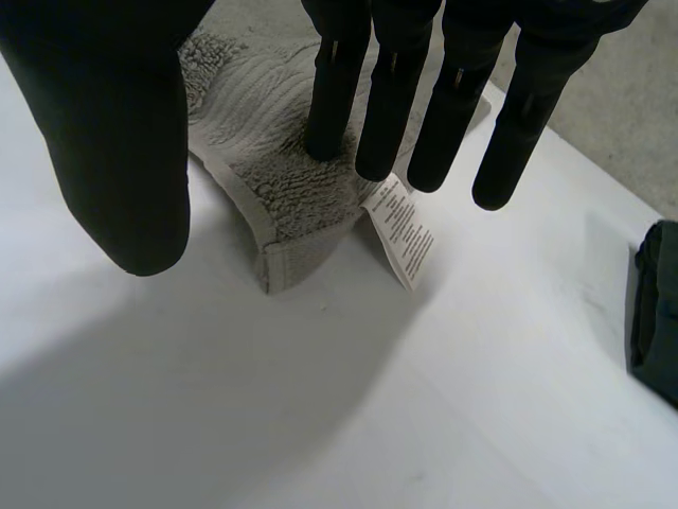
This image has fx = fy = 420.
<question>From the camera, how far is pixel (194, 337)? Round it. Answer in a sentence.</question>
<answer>In this image, the depth of pixel (194, 337) is roughly 14 centimetres.</answer>
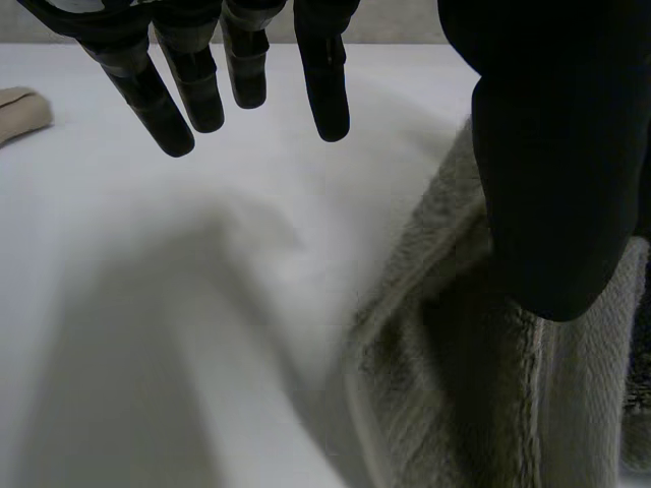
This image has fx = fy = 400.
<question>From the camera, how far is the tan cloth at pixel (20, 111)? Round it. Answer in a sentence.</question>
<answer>In this image, the depth of the tan cloth at pixel (20, 111) is roughly 27 centimetres.</answer>
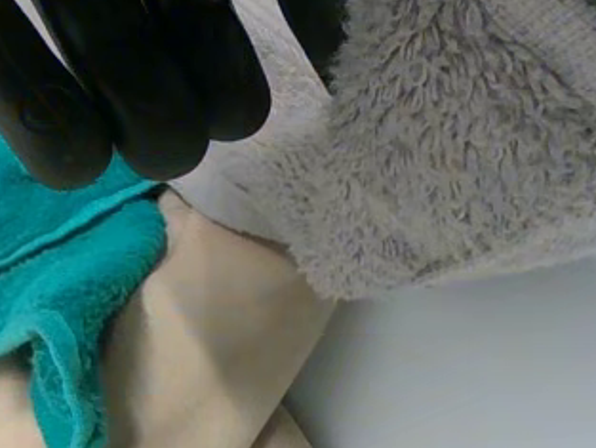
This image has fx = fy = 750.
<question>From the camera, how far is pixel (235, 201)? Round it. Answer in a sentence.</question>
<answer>In this image, the depth of pixel (235, 201) is roughly 24 centimetres.</answer>
